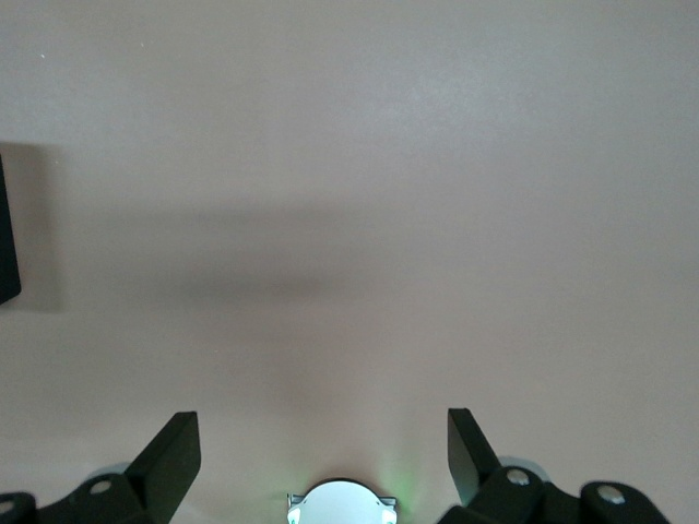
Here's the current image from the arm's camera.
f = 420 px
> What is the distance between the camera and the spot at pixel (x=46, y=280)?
Roughly 637 mm from the viewpoint.
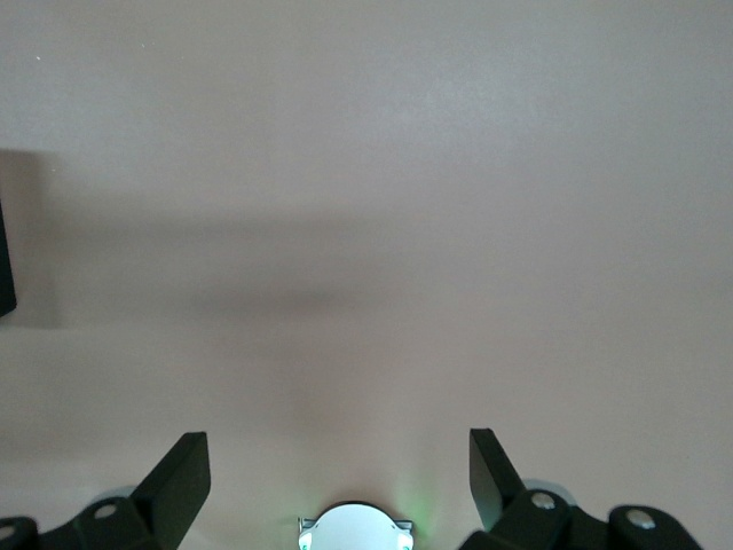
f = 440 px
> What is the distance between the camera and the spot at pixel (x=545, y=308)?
Roughly 615 mm from the viewpoint.
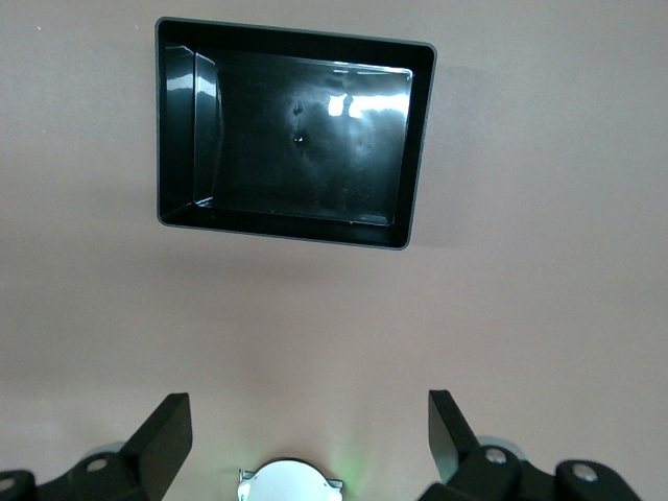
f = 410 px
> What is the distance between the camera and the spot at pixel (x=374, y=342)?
Roughly 647 mm from the viewpoint.
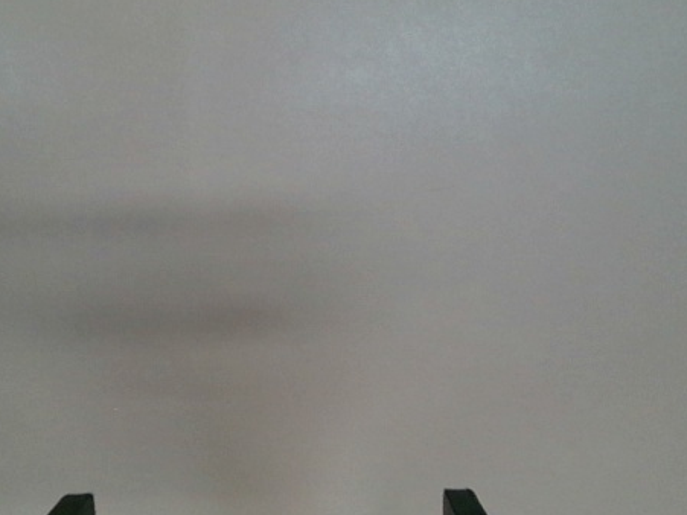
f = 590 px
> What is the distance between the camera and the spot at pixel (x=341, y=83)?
Roughly 566 mm from the viewpoint.
